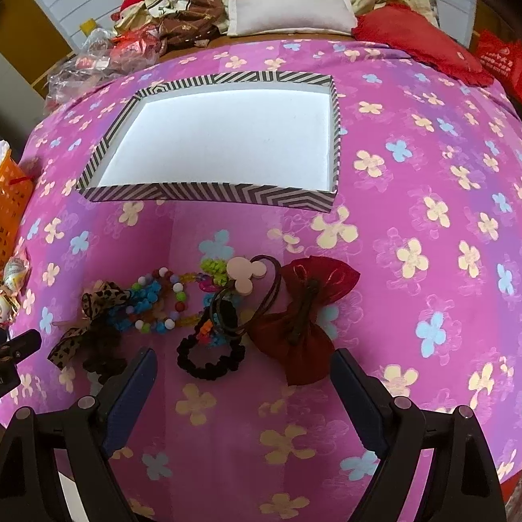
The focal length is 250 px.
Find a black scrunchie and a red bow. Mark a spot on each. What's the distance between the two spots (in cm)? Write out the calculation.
Black scrunchie: pixel (228, 363), depth ≈ 20.1 cm
Red bow: pixel (291, 337), depth ≈ 19.0 cm
Difference in the image plane ≈ 5.5 cm
Depth difference = 20.1 - 19.0 = 1.1 cm
Distance = sqrt(difference in the image plane^2 + depth difference^2) = sqrt(5.5^2 + 1.1^2) = 5.6 cm
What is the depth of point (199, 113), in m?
0.301
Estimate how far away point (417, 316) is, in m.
0.184
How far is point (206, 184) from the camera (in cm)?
22.0
